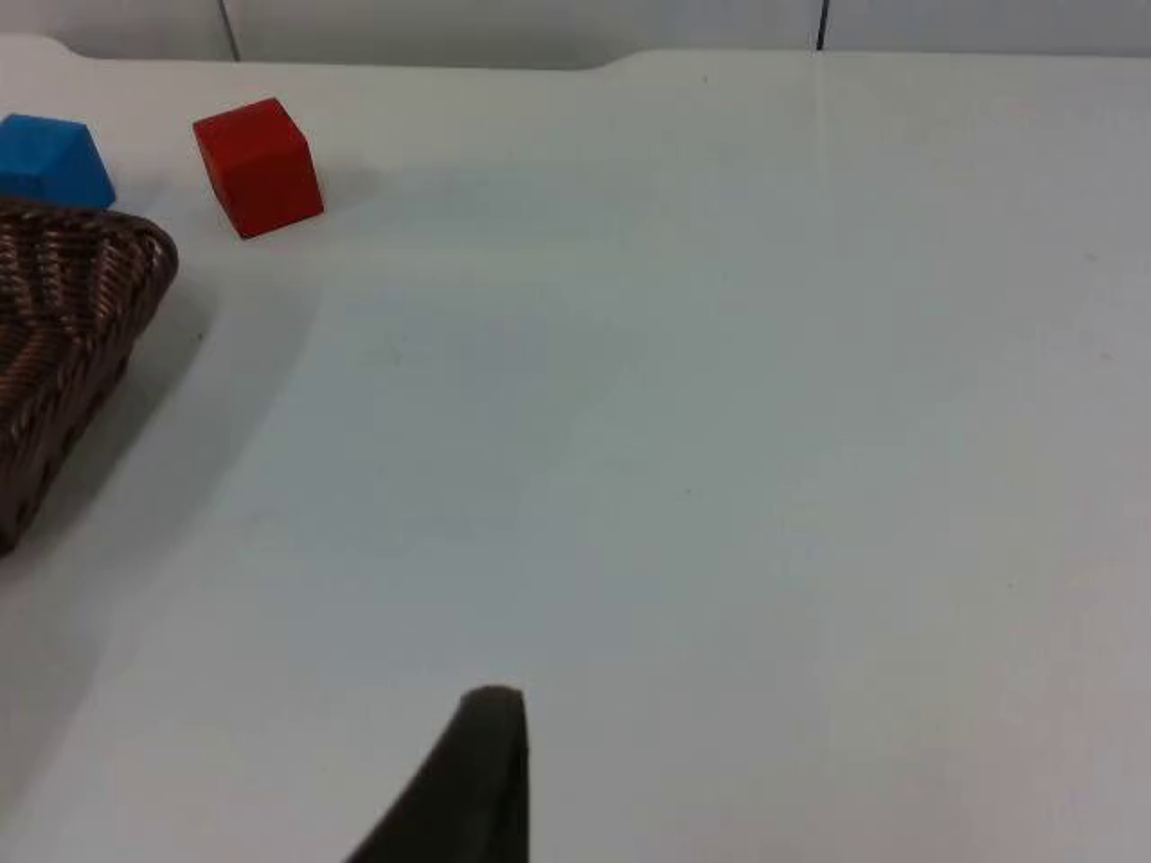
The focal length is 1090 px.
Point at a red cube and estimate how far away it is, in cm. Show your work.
Pixel: (258, 160)
Opposite edges: (241, 108), (279, 226)
Span in pixels = √((279 − 241)² + (226 − 108)²) = 124 px
Physical span ≈ 6.5 cm
Depth = focal length × physical span / span in pixels = 1090 × 6.5 / 124 = 57.1 cm
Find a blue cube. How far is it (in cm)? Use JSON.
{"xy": [49, 160], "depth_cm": 58.4}
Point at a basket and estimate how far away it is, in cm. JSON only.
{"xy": [85, 274], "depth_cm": 53.2}
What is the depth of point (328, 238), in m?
0.61
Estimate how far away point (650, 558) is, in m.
0.47
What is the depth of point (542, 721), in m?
0.42
